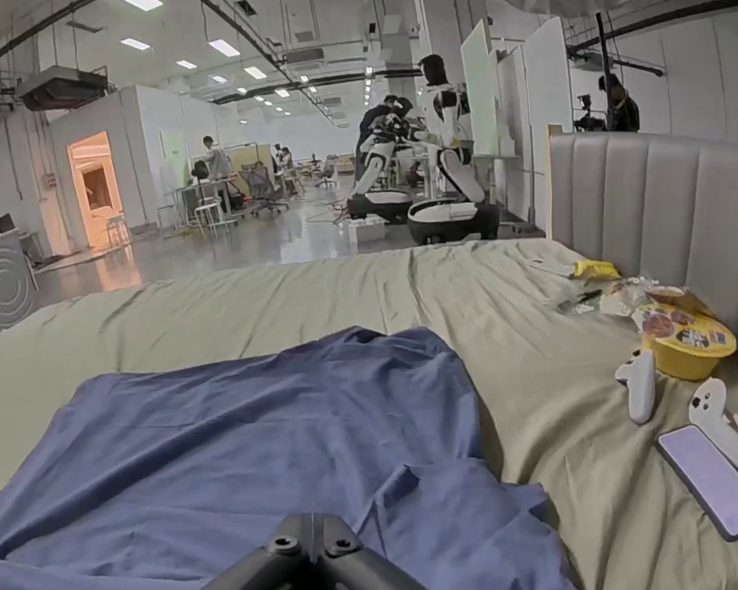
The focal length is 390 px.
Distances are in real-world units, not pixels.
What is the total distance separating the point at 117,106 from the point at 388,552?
8219 millimetres

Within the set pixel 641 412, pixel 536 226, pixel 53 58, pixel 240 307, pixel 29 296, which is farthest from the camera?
pixel 53 58

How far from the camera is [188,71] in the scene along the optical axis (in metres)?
6.49

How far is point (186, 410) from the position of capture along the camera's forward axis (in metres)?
0.50

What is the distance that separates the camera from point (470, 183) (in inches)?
119.09

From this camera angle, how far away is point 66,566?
0.23 meters

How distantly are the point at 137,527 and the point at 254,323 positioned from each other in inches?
20.29

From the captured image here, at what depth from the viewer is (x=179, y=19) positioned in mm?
5689

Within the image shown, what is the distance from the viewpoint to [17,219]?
547.4 cm

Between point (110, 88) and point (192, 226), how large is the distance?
11.902 ft

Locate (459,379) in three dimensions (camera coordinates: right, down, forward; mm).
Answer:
(122, 108, 502)

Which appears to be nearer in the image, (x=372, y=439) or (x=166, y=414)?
(x=372, y=439)

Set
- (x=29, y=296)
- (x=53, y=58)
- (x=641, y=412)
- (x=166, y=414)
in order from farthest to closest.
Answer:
(x=53, y=58)
(x=29, y=296)
(x=166, y=414)
(x=641, y=412)

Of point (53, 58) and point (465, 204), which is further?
point (53, 58)

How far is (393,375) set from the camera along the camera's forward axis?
52.5cm

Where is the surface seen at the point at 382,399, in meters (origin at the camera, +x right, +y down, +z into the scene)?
(0.018, 0.131, 0.483)

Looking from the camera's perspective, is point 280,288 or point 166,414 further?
point 280,288

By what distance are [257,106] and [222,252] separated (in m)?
4.24

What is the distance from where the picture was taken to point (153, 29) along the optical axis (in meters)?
5.64

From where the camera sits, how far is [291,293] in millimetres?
930

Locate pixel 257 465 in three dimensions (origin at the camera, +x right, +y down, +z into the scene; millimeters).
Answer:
(-122, 189, 393)

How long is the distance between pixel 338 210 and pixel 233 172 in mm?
2092

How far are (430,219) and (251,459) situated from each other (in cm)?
277.1
